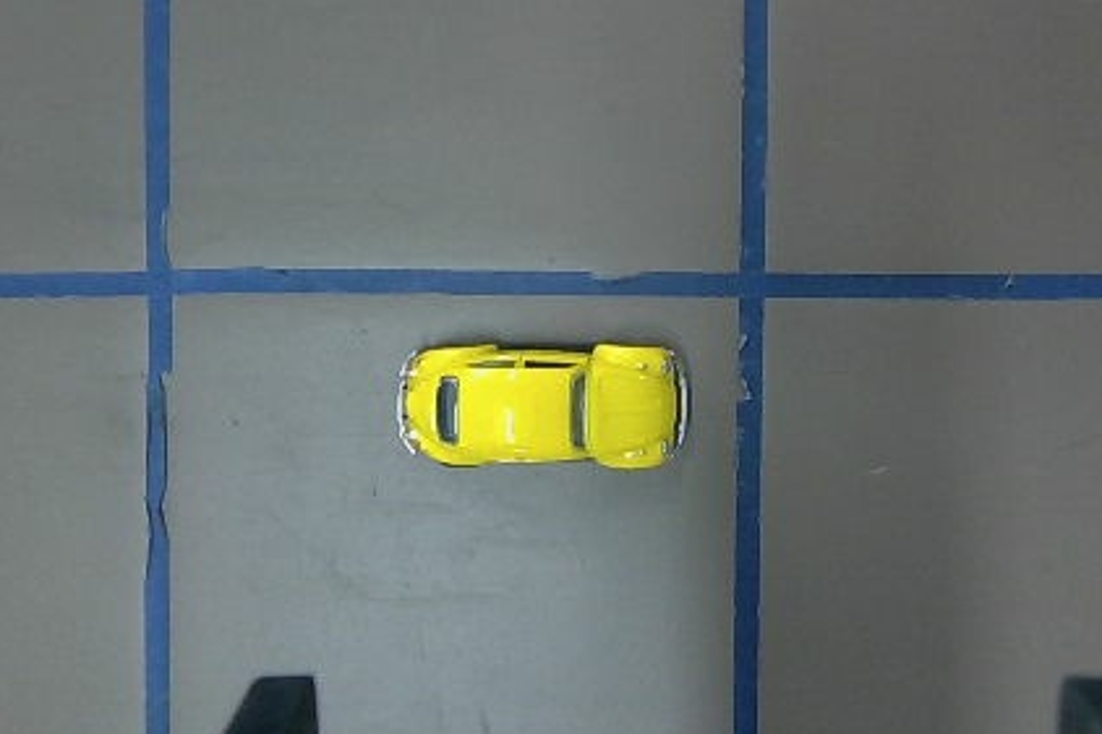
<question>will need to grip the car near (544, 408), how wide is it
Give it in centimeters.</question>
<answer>Around 4.5 cm across.</answer>
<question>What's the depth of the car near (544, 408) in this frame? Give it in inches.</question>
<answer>I'd estimate 18.0 in.</answer>
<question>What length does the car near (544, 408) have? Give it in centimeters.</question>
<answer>Approximately 11.5 cm.</answer>
